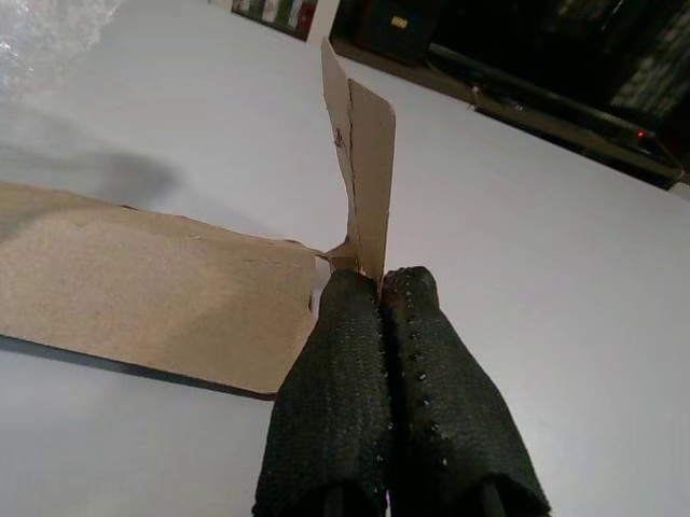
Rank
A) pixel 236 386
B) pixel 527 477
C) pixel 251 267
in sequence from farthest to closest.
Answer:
1. pixel 251 267
2. pixel 236 386
3. pixel 527 477

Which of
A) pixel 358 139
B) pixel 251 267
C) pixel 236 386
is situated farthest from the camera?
pixel 251 267

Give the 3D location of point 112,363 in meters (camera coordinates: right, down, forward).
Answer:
(-0.060, 0.028, 0.110)

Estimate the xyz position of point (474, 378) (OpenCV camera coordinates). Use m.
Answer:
(0.018, 0.018, 0.062)

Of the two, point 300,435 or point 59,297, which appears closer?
point 300,435

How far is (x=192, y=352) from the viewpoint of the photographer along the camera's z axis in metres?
0.116

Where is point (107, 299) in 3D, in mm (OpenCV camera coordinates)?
(-67, 13, 121)

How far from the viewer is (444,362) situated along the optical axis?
0.063 meters

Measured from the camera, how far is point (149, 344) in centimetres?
11.5

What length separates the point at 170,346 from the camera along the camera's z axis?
116mm

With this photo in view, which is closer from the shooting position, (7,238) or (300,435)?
(300,435)

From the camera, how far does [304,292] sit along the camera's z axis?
0.469 ft

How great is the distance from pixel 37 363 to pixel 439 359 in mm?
99

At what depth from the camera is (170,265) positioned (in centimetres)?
13.6

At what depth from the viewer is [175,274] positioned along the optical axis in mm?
134

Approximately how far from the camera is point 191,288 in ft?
0.432

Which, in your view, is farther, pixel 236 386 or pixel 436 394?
pixel 236 386

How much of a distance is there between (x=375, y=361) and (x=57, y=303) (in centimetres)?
9.6

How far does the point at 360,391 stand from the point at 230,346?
7.1cm

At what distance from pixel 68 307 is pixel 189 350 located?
34 mm

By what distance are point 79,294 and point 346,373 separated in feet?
0.310

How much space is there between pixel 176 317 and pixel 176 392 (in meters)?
0.023

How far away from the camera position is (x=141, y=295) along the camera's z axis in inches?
4.93
